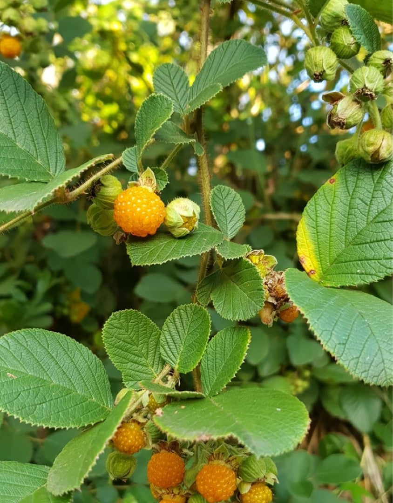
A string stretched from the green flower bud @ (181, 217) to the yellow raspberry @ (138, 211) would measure 13 millimetres.
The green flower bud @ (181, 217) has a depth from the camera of 182 millimetres.
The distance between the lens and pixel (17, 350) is 180 millimetres.
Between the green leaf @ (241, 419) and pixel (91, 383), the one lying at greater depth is pixel (91, 383).
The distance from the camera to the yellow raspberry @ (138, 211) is 176 millimetres.
